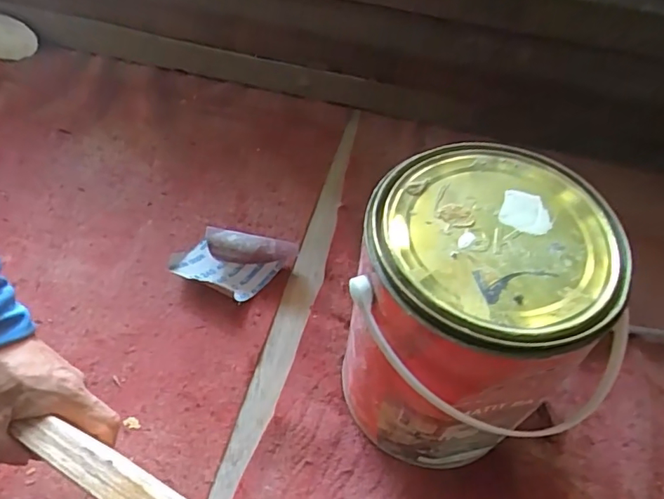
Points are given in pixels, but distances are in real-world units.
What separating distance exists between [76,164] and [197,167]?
16.0cm

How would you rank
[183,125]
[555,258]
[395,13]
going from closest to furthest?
[555,258], [395,13], [183,125]

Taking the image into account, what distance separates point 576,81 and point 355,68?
302 millimetres

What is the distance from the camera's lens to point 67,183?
2.187 ft

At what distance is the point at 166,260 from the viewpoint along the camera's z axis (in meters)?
0.602

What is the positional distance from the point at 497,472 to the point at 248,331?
0.938 feet

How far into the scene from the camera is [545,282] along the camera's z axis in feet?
1.080

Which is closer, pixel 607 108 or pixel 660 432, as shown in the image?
pixel 660 432

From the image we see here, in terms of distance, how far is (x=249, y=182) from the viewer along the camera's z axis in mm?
699

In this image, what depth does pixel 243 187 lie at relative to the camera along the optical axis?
2.254 feet

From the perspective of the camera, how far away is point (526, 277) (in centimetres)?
33.2

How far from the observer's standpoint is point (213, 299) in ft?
1.935

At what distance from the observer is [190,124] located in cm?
75.6

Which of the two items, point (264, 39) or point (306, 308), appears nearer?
point (306, 308)

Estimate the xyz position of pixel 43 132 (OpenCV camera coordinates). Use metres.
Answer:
(-0.413, -0.167, 0.741)

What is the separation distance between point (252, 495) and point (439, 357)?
24.5 centimetres

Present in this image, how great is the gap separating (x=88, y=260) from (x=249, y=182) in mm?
222

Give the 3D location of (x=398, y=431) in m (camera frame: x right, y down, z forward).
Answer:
(0.056, 0.154, 0.440)

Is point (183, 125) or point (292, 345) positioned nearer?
point (292, 345)

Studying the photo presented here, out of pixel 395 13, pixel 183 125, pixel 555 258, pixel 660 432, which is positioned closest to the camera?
pixel 555 258

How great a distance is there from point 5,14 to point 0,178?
12.41 inches

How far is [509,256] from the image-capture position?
13.44 inches

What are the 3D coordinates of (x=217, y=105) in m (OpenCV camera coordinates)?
(-0.175, -0.221, 0.794)
